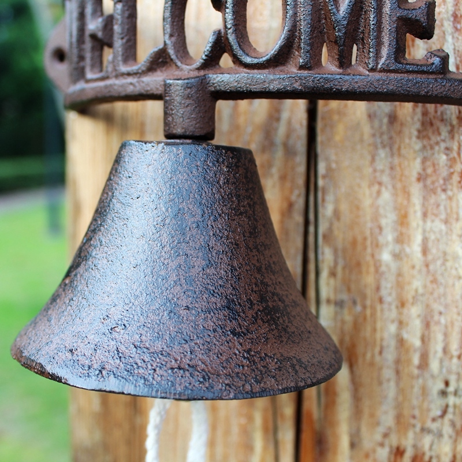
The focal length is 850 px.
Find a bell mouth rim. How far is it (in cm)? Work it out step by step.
Position in the image: (163, 392)
Endpoints: (11, 353), (330, 379)
Size in the image = √((330 − 11)² + (379 − 353)²) = 320 px
Physical size ≈ 9.8 cm
Distance from the camera = focal length × physical size / size in the image = 850 × 9.8 / 320 = 26.0 cm
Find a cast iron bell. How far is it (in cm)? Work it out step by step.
Position in the image: (180, 286)
Endpoints: (64, 279), (302, 298)
Size in the image = √((302 − 64)² + (298 − 279)²) = 239 px
Physical size ≈ 7.8 cm
Distance from the camera = focal length × physical size / size in the image = 850 × 7.8 / 239 = 27.7 cm
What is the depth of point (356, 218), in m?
0.341
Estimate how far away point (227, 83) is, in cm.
28.6
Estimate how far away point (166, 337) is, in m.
0.265
